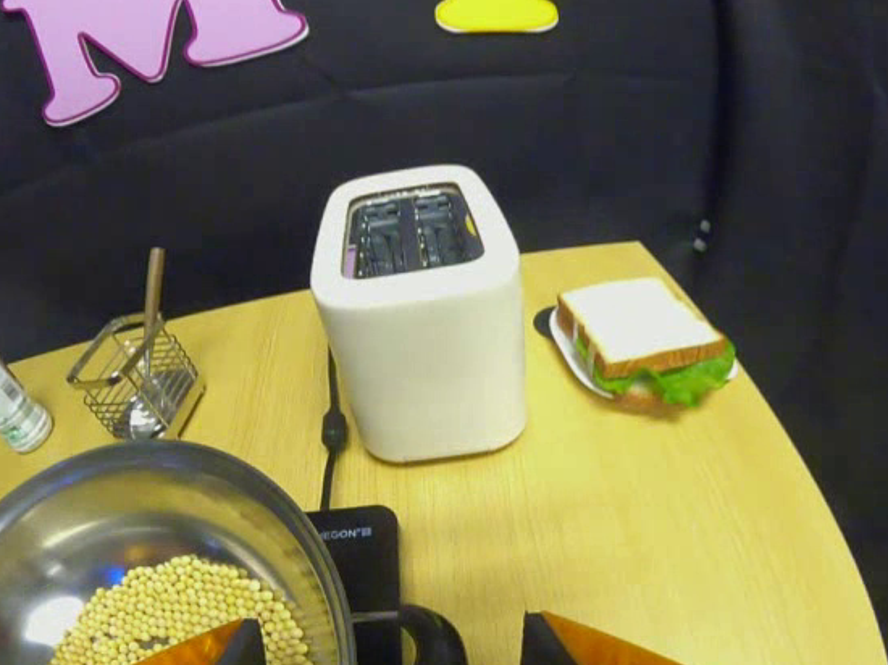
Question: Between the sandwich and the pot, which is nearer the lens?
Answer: The pot.

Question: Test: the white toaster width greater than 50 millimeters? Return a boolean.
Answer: True

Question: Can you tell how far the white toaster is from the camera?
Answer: 296 millimeters.

